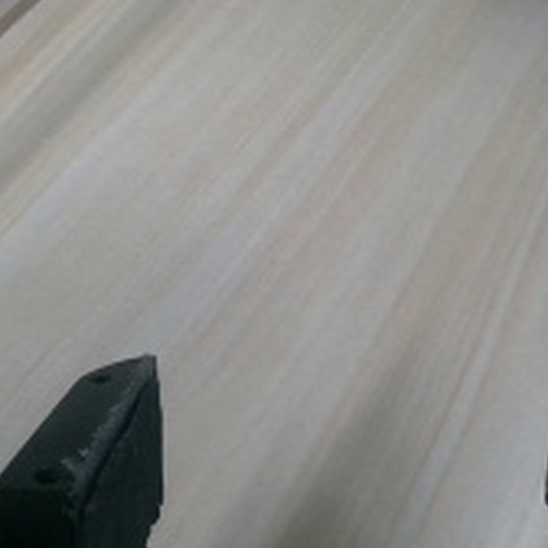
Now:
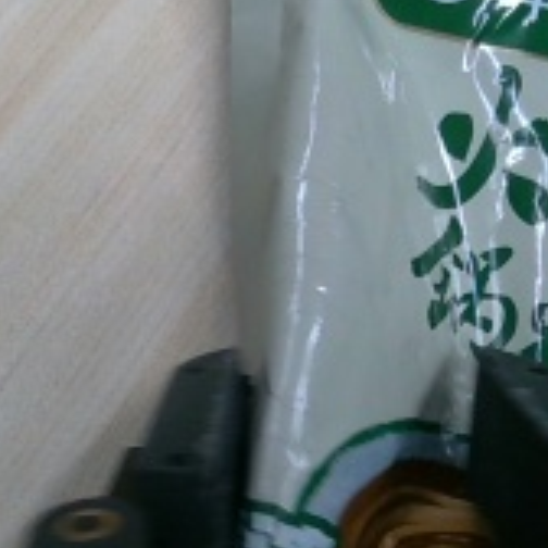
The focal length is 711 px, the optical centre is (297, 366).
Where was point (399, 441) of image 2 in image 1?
out of view
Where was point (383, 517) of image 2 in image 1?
out of view
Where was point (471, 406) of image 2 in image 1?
on the gripper
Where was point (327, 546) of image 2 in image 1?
out of view
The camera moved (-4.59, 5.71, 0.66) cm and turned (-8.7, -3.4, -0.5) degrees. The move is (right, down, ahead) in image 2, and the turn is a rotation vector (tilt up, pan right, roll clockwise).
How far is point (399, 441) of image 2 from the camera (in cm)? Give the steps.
In image 1: out of view, so can't triangulate
Estimated depth ≈ 9.3 cm
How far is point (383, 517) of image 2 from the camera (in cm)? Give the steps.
In image 1: out of view, so can't triangulate
Estimated depth ≈ 9.0 cm
